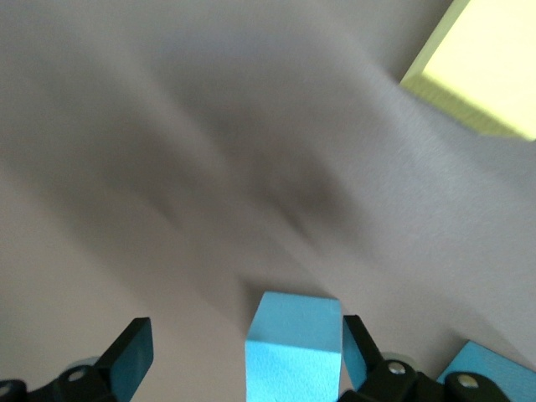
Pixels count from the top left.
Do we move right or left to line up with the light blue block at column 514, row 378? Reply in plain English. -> To grasp the light blue block at column 514, row 378, the jaws have to slide right.
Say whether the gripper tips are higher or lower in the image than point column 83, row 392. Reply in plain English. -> The gripper tips are higher in the image.
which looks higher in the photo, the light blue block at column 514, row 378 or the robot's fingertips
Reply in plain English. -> The robot's fingertips are higher in the photo.
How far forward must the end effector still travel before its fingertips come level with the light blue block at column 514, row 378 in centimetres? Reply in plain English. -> The remaining forward travel before the fingers are even with the light blue block at column 514, row 378 is 3.3 cm.
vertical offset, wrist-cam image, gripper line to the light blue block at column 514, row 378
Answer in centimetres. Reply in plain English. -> Relative to where the jaws point in the wrist view, the light blue block at column 514, row 378 is 5.7 cm down.
